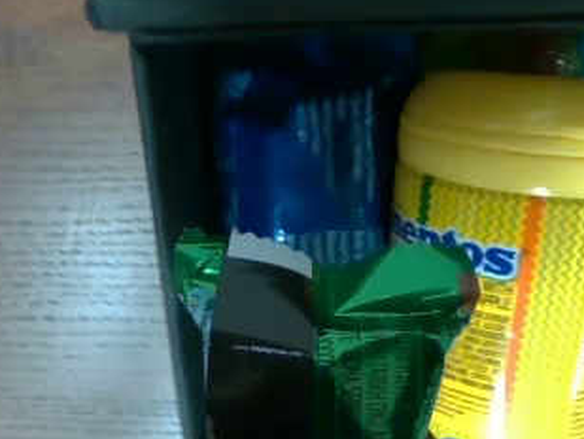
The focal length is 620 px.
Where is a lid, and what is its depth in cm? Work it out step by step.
Location: (562, 137)
Endpoints: (536, 194), (544, 75)
Apparent size = sqrt((544 - 536)**2 + (194 - 75)**2) = 119 px
Physical size ~ 2.2 cm
Distance from the camera = focal length * physical size / apparent size = 620 * 2.2 / 119 = 11.5 cm
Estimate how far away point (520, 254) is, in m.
0.11
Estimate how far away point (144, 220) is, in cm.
18.5
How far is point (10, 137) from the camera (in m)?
0.17
